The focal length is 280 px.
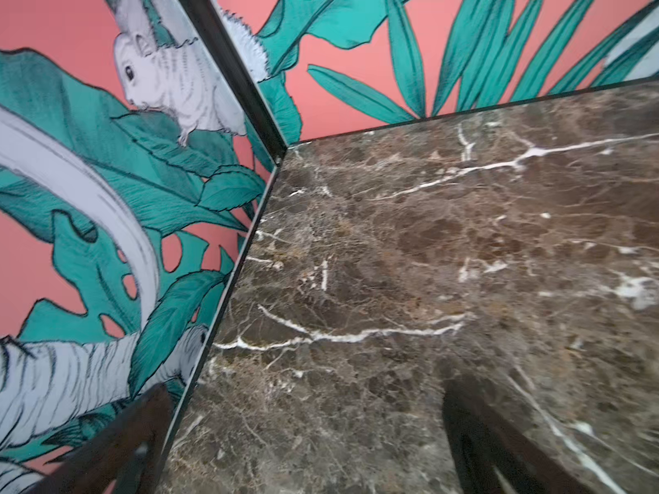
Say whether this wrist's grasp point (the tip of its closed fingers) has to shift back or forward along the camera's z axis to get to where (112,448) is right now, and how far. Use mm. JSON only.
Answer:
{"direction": "back", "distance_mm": 30}

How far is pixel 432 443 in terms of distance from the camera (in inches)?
9.14

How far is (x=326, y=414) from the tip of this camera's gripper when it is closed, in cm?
19.7

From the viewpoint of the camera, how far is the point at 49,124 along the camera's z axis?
230mm

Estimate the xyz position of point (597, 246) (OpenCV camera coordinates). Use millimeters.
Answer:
(236, -1, 269)

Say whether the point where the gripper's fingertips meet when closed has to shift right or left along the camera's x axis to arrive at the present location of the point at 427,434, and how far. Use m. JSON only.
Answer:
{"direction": "right", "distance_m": 0.087}

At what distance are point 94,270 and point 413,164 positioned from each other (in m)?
0.398

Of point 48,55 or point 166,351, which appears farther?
point 166,351

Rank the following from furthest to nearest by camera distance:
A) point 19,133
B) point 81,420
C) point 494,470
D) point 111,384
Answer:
point 111,384 > point 81,420 > point 19,133 > point 494,470

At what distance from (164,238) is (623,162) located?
0.509 meters

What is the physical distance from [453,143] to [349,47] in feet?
0.640

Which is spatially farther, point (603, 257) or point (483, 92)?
point (483, 92)

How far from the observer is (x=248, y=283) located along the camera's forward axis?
1.235 ft

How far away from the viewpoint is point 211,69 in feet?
1.362

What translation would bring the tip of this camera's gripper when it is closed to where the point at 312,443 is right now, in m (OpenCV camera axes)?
(-0.007, 0.118, 0.161)

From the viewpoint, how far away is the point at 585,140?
12.83 inches

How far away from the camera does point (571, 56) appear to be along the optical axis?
365 mm

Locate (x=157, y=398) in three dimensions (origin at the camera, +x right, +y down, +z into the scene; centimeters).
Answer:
(-5.5, 4.5, 8.5)

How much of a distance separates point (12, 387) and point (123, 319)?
0.316ft

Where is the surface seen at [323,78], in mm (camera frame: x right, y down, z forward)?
(-12, -253, 438)

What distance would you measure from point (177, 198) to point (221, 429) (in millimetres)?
268

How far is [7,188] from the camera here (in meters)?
0.205

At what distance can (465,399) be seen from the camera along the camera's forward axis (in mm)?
89

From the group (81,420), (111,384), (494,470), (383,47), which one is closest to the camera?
(494,470)

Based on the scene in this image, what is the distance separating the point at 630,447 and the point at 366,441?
17.2cm

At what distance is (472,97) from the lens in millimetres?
424

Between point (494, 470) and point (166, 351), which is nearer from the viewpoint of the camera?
point (494, 470)
